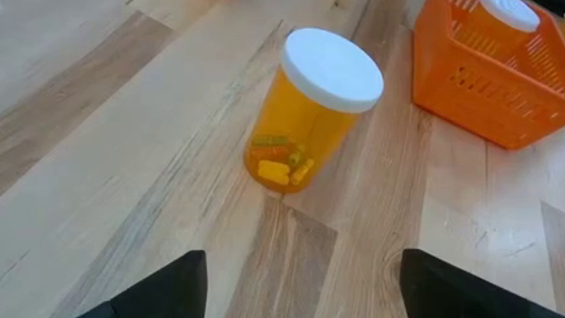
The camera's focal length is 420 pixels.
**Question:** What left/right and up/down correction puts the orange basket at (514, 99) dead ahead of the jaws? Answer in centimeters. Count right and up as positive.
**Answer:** (+15, +2)

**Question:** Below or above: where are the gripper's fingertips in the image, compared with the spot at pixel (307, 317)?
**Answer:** above

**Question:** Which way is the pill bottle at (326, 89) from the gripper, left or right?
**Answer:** right

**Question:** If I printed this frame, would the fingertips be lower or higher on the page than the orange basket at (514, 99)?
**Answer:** lower

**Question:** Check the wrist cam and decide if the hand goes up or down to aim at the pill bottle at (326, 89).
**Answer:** up

